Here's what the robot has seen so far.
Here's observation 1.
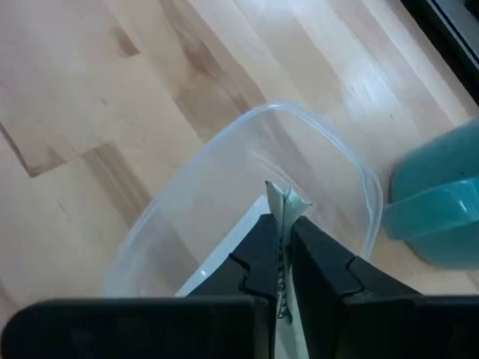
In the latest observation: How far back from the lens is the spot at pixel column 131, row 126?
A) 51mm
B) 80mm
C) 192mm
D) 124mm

C

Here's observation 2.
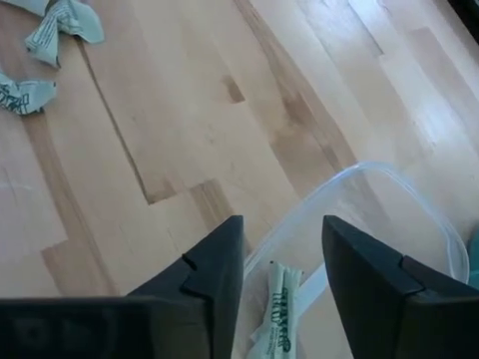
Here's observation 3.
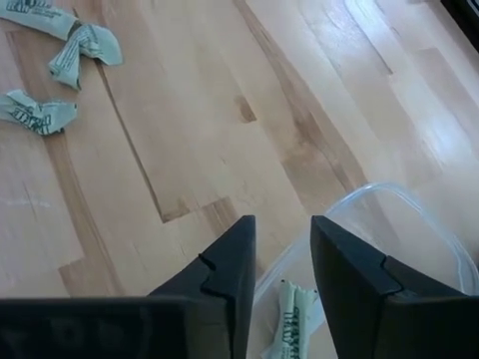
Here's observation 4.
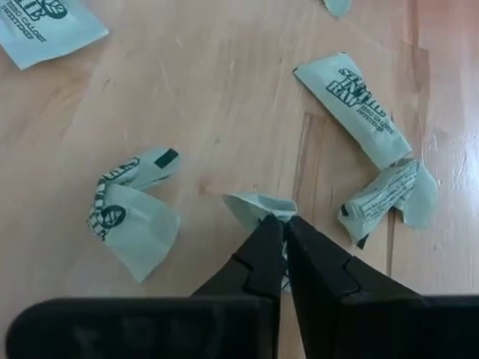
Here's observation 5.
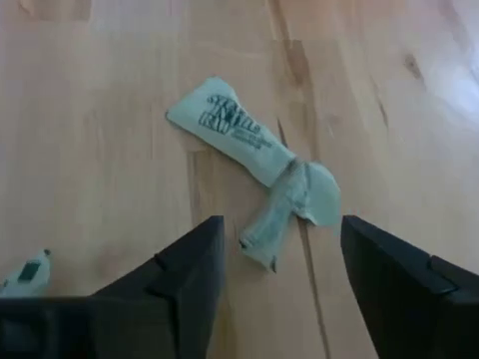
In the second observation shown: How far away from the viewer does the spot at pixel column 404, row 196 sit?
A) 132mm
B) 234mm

B

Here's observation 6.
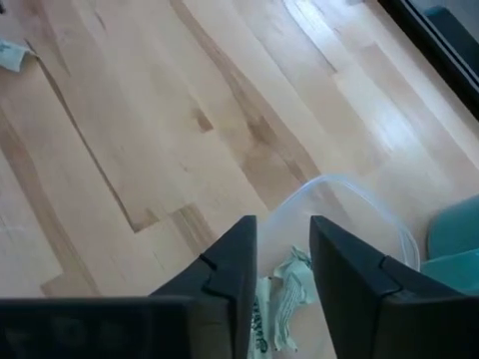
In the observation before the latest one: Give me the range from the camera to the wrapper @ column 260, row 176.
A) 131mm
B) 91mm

A

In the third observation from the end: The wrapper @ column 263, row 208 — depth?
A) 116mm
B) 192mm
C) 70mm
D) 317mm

A

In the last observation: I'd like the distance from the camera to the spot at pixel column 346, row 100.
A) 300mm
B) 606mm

A

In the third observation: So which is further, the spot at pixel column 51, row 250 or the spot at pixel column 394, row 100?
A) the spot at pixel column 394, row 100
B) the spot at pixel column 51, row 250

A

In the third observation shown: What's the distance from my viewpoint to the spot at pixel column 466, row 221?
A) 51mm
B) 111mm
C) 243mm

C

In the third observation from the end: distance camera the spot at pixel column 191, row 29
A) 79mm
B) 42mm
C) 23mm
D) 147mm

D

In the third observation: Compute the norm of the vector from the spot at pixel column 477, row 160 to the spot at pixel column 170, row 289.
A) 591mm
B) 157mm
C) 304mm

C

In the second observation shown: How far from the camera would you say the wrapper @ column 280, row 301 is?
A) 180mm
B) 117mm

A

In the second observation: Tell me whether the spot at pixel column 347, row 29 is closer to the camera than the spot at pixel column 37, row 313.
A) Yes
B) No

B

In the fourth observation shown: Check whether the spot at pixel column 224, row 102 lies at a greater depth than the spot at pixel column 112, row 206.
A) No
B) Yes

B

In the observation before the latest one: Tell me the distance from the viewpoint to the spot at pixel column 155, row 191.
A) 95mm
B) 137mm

B

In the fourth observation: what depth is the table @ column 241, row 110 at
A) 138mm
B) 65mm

A

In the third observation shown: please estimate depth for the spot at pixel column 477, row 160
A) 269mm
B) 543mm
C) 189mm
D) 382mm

A

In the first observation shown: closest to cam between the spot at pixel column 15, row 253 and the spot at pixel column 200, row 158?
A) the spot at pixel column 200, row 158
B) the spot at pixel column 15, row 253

B

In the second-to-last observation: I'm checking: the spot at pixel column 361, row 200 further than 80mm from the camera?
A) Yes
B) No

A

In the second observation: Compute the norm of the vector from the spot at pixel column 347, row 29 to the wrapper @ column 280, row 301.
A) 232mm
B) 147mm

A

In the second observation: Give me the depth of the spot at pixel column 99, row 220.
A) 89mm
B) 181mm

B

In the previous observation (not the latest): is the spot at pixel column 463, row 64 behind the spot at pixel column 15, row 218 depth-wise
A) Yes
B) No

A

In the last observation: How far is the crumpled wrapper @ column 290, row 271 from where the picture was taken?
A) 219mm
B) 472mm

A

